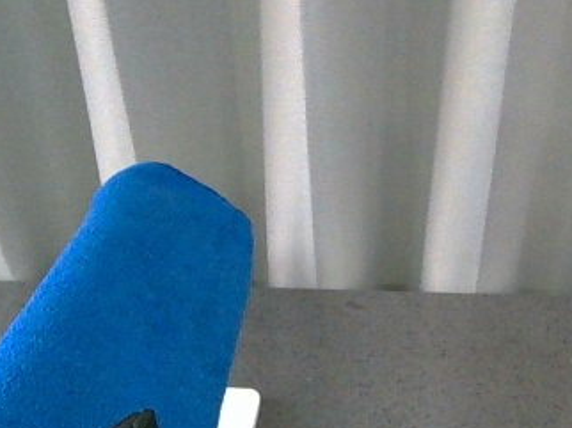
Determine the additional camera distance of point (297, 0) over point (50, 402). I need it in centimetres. Point (297, 0) is farther by 25.8 centimetres.
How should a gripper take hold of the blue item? Gently pinch the soft fabric.
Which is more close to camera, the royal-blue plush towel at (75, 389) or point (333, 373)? Closer: the royal-blue plush towel at (75, 389)
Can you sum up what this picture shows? A bright blue, towel-like fabric item stands at the left on a speckled grey surface, with pale pleated curtains behind it and a small white object partly visible beside it.
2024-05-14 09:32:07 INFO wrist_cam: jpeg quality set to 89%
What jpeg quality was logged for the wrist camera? 89%
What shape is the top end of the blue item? Its top end is rounded.
